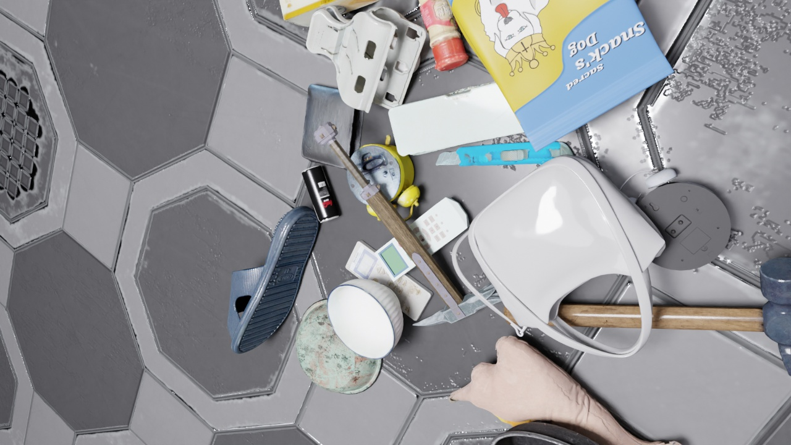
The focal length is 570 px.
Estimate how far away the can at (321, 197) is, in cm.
83.9
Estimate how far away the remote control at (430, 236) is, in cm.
77.4
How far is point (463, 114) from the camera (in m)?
0.670
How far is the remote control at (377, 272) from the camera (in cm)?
82.2
